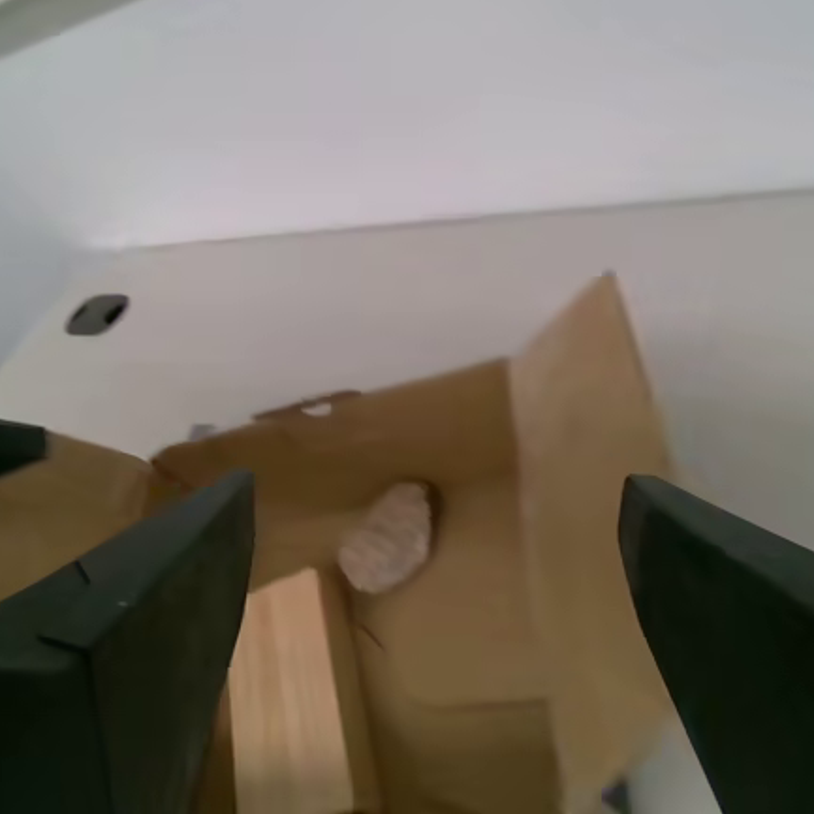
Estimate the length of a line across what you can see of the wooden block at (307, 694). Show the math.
Physical span ≈ 6.5 cm
Endpoints: (232, 701), (359, 690)
Span in the image = √((359 − 232)² + (701 − 690)²) = 127 px
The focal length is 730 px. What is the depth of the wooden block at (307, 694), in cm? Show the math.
Depth = focal length × physical span / span in the image = 730 × 6.5 / 127 = 37.4 cm
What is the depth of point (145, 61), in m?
0.610
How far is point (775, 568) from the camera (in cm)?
7.4
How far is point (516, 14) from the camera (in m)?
0.455
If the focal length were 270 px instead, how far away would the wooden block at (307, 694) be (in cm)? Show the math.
Depth = focal length × physical span / span in the image = 270 × 6.5 / 127 = 13.8 cm
